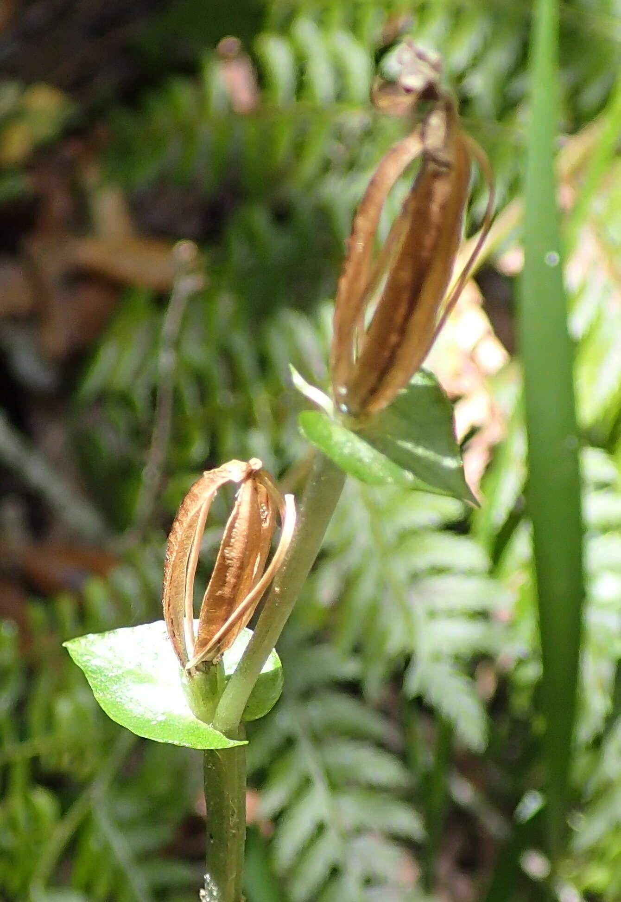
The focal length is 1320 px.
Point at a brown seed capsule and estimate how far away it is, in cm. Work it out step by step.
Position in the image: (404, 256)
Endpoints: (360, 416), (436, 69)
Span in pixels = sqrt((436 - 360)^2 + (416 - 69)^2) = 355 px
Real span: about 3.0 cm
Depth = focal length * real span / span in pixels = 1320 * 3.0 / 355 = 11.2 cm
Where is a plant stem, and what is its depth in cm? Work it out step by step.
Position in the image: (284, 587)
Endpoints: (224, 733), (335, 466)
Span in pixels = sqrt((335 - 224)^2 + (733 - 466)^2) = 289 px
Real span: about 2.5 cm
Depth = focal length * real span / span in pixels = 1320 * 2.5 / 289 = 11.4 cm
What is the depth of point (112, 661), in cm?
12.0
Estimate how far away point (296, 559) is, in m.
0.113
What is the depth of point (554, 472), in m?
0.152
